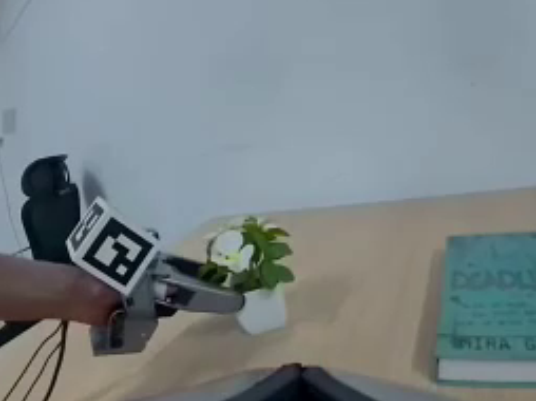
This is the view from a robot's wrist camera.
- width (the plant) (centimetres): 9.8
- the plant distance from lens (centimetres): 35.9
